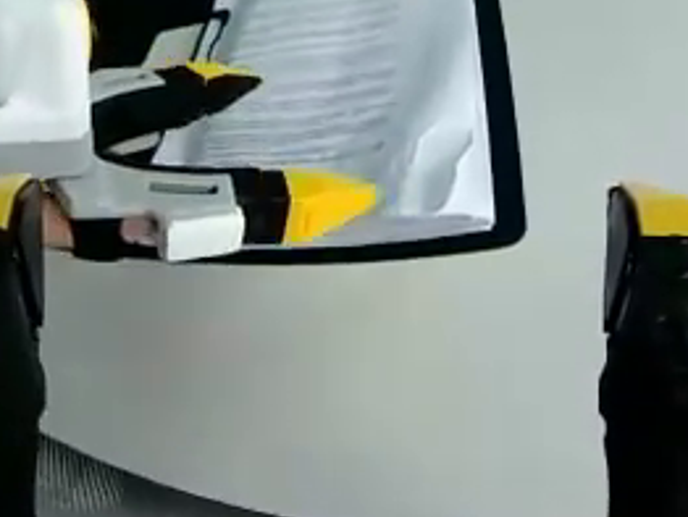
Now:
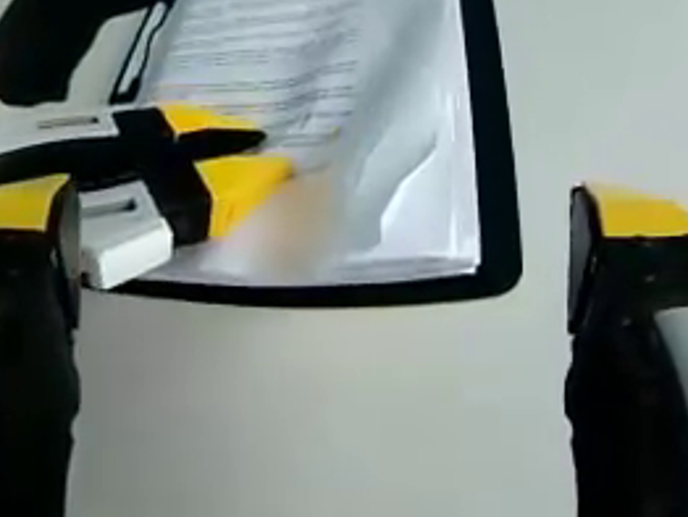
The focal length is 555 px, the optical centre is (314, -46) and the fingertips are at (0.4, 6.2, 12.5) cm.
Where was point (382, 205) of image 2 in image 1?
[419, 178]
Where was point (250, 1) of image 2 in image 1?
[298, 18]
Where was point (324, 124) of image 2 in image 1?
[367, 116]
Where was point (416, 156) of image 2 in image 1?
[454, 146]
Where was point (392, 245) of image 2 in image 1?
[426, 209]
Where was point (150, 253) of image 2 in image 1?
[220, 232]
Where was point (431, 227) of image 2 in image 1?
[458, 194]
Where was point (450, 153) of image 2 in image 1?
[472, 139]
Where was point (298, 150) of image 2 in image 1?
[344, 136]
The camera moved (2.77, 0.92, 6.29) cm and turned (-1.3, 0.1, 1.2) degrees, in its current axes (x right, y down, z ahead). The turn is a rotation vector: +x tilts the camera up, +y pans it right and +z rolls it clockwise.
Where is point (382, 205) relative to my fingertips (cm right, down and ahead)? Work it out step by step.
Same point in image 1: (419, 178)
Lens distortion: significant, but it mostly cancels in the depth
Without the rotation = (419, 178) rotated by (1.3, -0.1, -1.2) degrees = (422, 161)
Shift in y = 161 − 205 = -44 px
Pixels from centre = 161 − (-46) = 207 px
Depth = (focal length × move down − pixels from centre × move ahead) / shift = (555 × 0.92 − 207 × 6.29) / (-44) = (510.6 − 1302.03) / (-44) = -791.43 / (-44) = 18.0 cm
Right of the camera ≈ 2.4 cm
Down from the camera ≈ 8.8 cm
Offset = (right, down, depth) − fingertips = (2.4, 8.8, 18.0) − (0.4, 6.2, 12.5) = (2.0, 2.6, 5.5) cm
Between the fingers? no
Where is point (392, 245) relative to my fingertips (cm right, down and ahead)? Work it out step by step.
Same point in image 1: (426, 209)
Lens distortion: significant, but it mostly cancels in the depth
Without the rotation = (426, 209) rotated by (1.3, -0.1, -1.2) degrees = (429, 191)
Shift in y = 191 − 245 = -54 px
Pixels from centre = 191 − (-46) = 237 px
Depth = (focal length × move down − pixels from centre × move ahead) / shift = (555 × 0.92 − 237 × 6.29) / (-54) = (510.6 − 1490.73) / (-54) = -980.13 / (-54) = 18.2 cm
Right of the camera ≈ 2.9 cm
Down from the camera ≈ 10.7 cm
Offset = (right, down, depth) − fingertips = (2.9, 10.7, 18.2) − (0.4, 6.2, 12.5) = (2.5, 4.5, 5.7) cm
Between the fingers? no
